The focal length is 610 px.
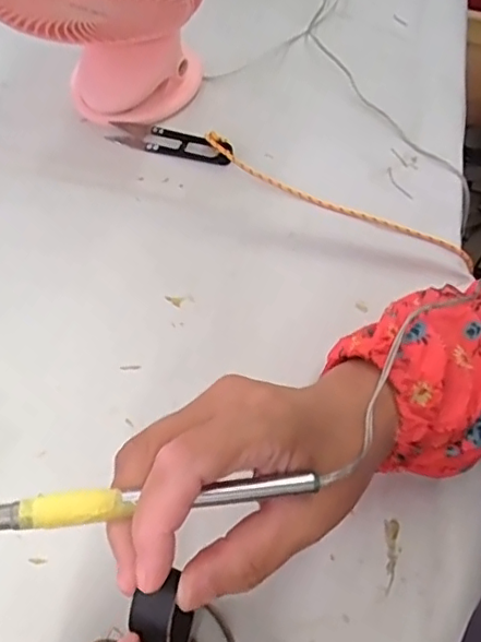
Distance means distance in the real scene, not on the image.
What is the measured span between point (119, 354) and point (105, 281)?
2.21 inches

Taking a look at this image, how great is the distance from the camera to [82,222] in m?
0.43

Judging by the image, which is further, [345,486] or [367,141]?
[367,141]

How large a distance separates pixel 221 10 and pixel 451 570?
520mm

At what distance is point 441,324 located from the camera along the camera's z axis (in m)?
0.33

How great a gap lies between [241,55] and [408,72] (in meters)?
0.17

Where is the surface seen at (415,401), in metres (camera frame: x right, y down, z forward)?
(0.083, 0.038, 0.298)

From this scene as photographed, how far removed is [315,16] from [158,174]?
24.8cm

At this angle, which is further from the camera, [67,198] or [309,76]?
[309,76]

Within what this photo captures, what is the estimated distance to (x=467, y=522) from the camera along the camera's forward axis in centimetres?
36.1

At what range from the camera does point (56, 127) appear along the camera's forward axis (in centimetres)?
47.4

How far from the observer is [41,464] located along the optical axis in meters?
0.35

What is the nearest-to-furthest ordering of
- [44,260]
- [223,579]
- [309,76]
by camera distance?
1. [223,579]
2. [44,260]
3. [309,76]

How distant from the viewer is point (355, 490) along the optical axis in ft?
0.86

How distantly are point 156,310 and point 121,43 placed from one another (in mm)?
213

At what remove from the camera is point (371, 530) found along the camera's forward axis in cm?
35.3

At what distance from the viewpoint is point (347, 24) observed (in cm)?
56.1

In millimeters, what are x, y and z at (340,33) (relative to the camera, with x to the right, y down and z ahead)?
(92, -264, 548)

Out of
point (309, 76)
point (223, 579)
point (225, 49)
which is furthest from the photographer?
point (225, 49)

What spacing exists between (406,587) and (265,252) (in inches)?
8.99

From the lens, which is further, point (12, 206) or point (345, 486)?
point (12, 206)

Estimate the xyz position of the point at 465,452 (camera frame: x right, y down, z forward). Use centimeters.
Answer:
(11.3, 6.6, 31.6)

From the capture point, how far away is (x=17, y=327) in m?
0.39
